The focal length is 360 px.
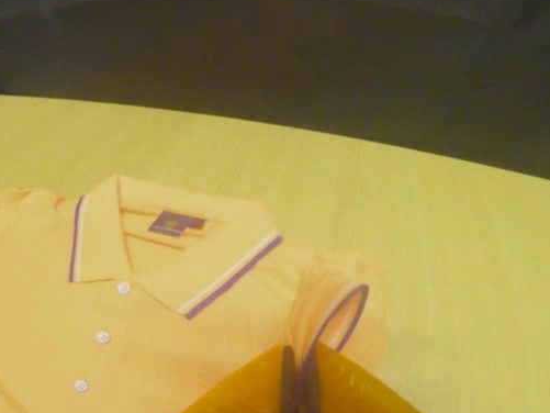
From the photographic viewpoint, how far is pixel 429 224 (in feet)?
0.950

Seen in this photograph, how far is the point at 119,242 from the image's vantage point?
23.8 centimetres

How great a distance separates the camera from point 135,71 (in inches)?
16.09

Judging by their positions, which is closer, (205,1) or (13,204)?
(13,204)

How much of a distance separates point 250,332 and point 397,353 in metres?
0.093

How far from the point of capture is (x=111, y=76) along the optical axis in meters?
0.419

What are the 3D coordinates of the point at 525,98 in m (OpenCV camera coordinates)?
(0.305, -0.148, 0.330)

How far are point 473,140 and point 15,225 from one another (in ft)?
1.650

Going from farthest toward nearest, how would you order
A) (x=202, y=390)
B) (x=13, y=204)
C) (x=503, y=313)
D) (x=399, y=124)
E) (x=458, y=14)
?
(x=399, y=124), (x=458, y=14), (x=13, y=204), (x=503, y=313), (x=202, y=390)

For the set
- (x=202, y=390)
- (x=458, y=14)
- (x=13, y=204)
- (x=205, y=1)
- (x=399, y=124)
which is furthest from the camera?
(x=399, y=124)

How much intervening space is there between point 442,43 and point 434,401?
0.380 metres

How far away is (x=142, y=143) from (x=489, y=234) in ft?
1.219

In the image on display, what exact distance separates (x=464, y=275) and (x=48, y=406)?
0.309m

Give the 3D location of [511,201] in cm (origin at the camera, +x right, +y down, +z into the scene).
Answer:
(25.7, -0.4, 32.2)

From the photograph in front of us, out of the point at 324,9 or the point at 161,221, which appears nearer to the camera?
the point at 161,221

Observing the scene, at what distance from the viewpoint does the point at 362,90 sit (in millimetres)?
377

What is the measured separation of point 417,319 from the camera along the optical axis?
0.699 feet

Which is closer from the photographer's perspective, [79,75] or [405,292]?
[405,292]

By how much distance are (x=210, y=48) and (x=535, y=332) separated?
0.459m

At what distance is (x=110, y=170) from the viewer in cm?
32.2

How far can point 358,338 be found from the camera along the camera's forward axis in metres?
0.201

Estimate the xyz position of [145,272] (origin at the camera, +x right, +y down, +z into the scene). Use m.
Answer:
(-0.088, 0.051, 0.223)

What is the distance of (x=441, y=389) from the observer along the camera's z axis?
0.557ft
